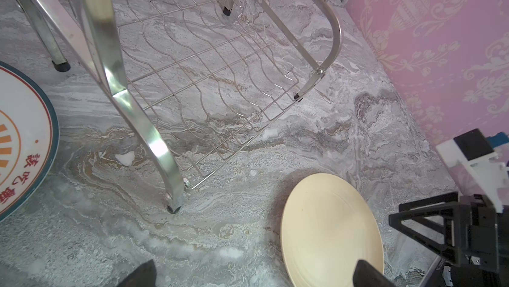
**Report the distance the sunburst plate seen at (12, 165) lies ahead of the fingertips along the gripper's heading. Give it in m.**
0.122 m

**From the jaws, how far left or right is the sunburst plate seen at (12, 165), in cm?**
Left: 25.1 cm

